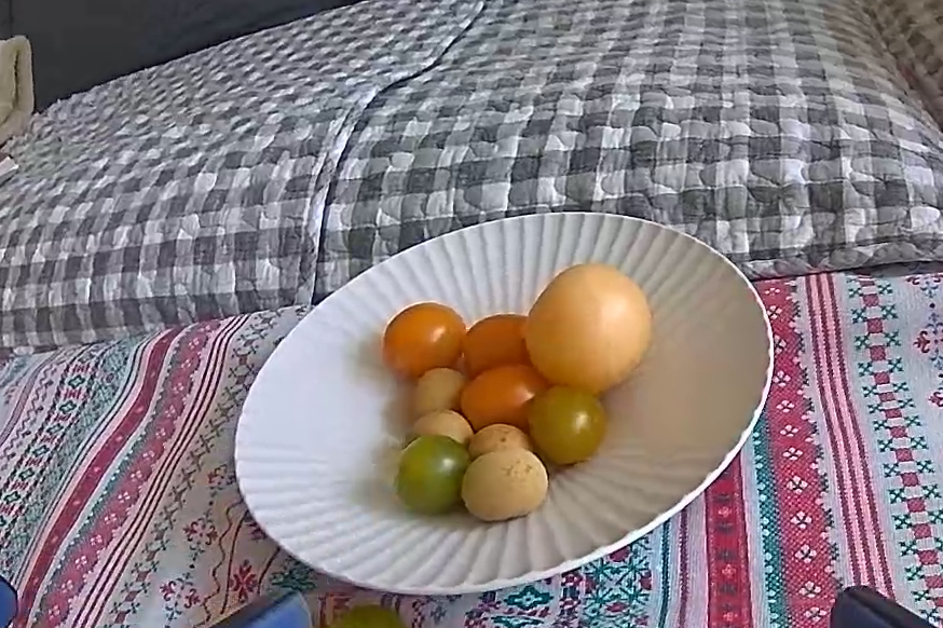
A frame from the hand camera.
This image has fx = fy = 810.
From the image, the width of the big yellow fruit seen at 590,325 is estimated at 4.8 cm.
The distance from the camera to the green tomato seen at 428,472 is 27.3 cm.
